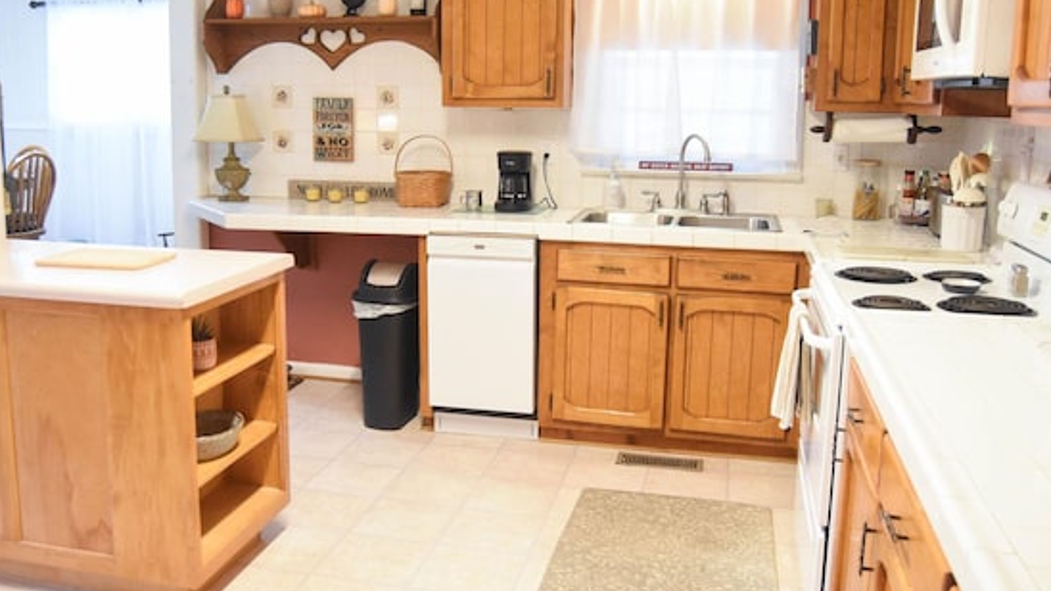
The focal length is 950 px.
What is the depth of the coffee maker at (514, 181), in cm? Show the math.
Edge pixels: (515, 150), (514, 212)
True size ≈ 27.2 cm
Size in pixels = √((515 − 514)² + (212 − 150)²) = 62 px
Distance from the camera = focal length × true size ÷ size in pixels = 950 × 27.2 ÷ 62 = 416.8 cm
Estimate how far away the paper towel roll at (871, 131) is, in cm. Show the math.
Edge pixels: (831, 131), (909, 129)
True size ≈ 30.9 cm
Size in pixels = √((909 − 831)² + (131 − 129)²) = 78 px
Distance from the camera = focal length × true size ÷ size in pixels = 950 × 30.9 ÷ 78 = 376.3 cm
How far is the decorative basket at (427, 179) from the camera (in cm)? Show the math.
Edge pixels: (423, 133), (423, 208)
True size ≈ 34.2 cm
Size in pixels = 208 − 133 = 75 px
Distance from the camera = focal length × true size ÷ size in pixels = 950 × 34.2 ÷ 75 = 433.2 cm
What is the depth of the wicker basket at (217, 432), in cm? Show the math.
Edge pixels: (213, 409), (213, 460)
True size ≈ 15.4 cm
Size in pixels = 460 − 409 = 51 px
Distance from the camera = focal length × true size ÷ size in pixels = 950 × 15.4 ÷ 51 = 286.9 cm
